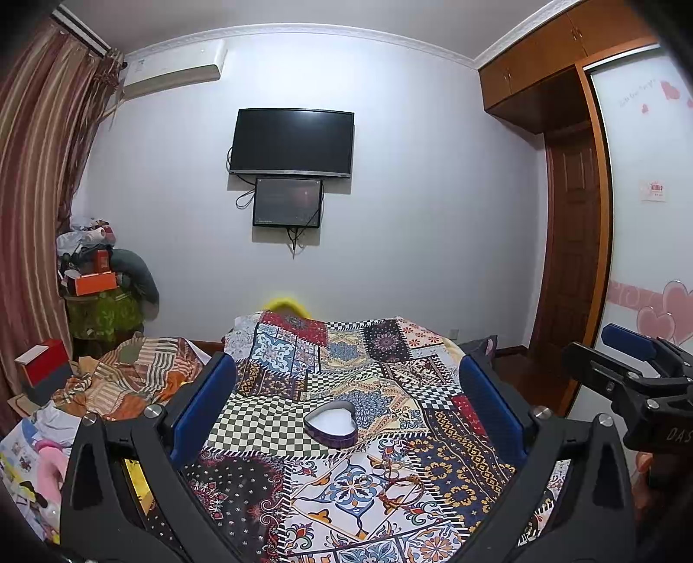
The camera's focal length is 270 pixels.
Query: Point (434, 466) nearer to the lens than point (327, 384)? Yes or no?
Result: yes
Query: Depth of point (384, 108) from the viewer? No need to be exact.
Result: roughly 1.5 metres
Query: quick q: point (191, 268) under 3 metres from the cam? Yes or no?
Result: yes
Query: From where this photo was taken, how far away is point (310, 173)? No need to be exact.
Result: roughly 1.5 metres
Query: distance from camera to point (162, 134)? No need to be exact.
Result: roughly 1.3 metres
